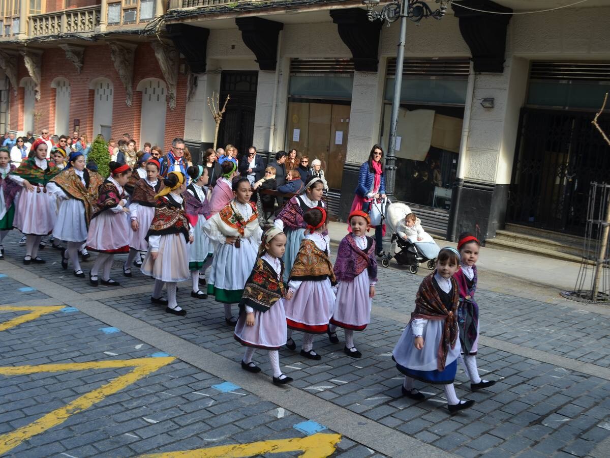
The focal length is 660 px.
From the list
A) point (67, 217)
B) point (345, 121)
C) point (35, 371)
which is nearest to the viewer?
point (35, 371)

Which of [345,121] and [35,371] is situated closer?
[35,371]

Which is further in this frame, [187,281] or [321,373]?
[187,281]

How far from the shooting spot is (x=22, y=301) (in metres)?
8.27

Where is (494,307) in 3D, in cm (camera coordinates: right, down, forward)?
(272, 112, 938)

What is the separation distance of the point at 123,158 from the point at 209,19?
4919 millimetres

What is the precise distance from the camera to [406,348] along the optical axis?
5.70 metres

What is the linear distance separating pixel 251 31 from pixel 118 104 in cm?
875

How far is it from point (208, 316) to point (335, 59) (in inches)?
445

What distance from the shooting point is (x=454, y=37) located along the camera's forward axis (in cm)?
1464

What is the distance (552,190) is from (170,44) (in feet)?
44.4

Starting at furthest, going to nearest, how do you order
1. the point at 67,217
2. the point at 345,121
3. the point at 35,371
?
the point at 345,121, the point at 67,217, the point at 35,371

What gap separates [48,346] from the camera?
664 cm

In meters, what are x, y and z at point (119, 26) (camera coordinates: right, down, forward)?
(-6.58, -7.18, 23.21)

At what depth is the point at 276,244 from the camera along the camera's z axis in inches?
237

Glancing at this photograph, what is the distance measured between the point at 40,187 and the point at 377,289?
5647 mm

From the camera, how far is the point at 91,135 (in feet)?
87.8

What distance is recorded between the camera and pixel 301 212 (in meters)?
8.23

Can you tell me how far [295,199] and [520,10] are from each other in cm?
794

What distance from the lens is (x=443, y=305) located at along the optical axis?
553 centimetres

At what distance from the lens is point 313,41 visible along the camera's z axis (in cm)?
1797

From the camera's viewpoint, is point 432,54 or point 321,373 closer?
point 321,373

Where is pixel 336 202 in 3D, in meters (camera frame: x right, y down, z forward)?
(0.86, -0.73, 17.83)
